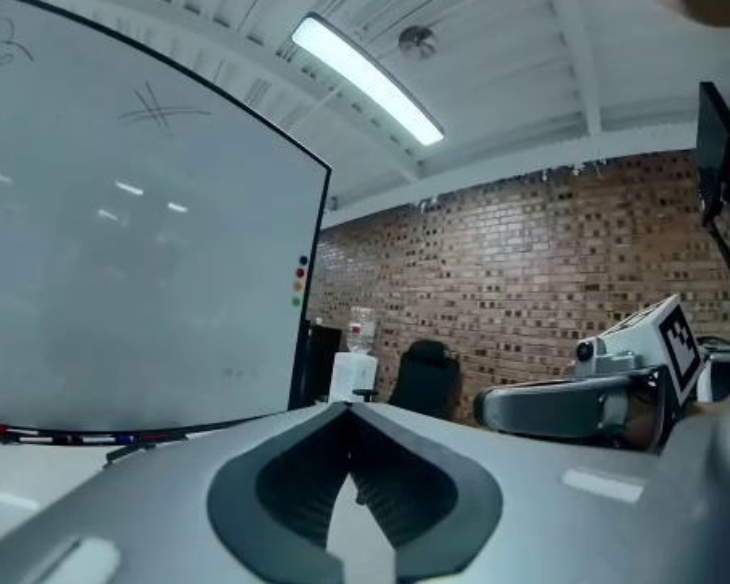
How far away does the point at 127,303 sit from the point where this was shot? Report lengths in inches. About 14.8 in.
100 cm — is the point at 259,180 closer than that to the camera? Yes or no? yes
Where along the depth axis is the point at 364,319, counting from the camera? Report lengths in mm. It's 2367 mm away.
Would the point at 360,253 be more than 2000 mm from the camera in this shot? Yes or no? yes
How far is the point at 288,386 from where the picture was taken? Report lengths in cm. Depth: 74.9 cm.
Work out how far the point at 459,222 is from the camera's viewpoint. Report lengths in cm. Estimated at 210.2 cm.
